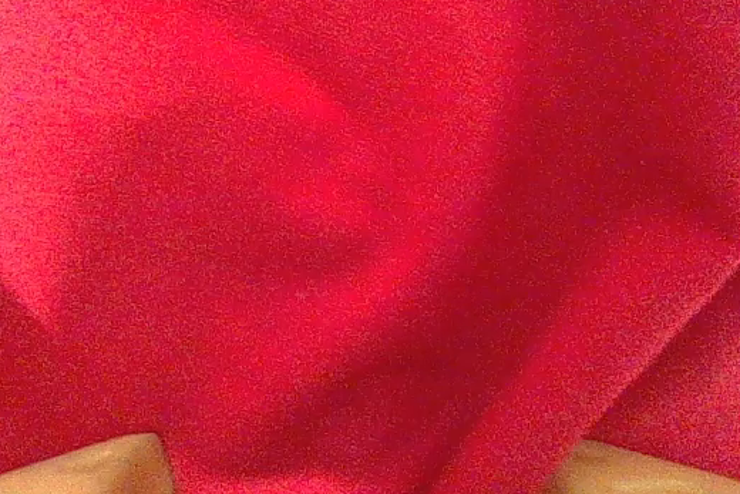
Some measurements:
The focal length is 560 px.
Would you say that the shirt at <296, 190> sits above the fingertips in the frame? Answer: yes
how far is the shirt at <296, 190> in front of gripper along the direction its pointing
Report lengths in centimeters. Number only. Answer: 0.6
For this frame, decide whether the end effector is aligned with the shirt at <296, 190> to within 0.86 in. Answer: no
